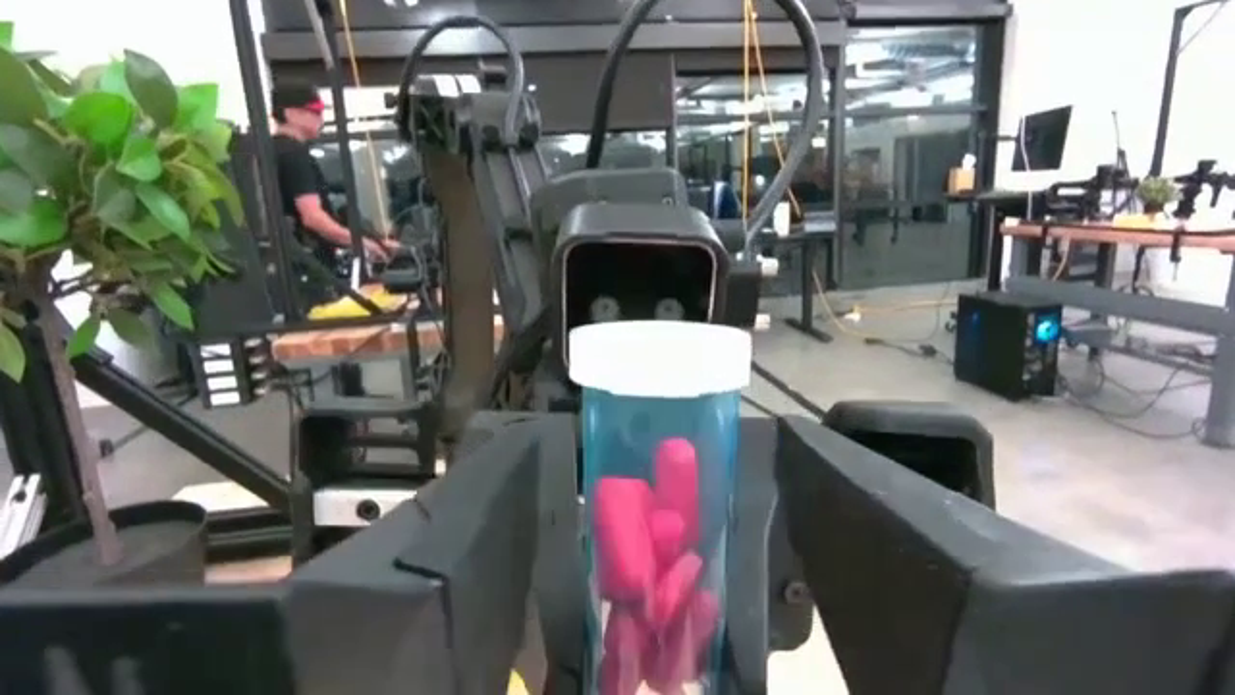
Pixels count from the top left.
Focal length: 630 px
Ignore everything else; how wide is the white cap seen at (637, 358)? 11 mm.
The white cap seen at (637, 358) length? 27 mm.
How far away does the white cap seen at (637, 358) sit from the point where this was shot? 89 mm.
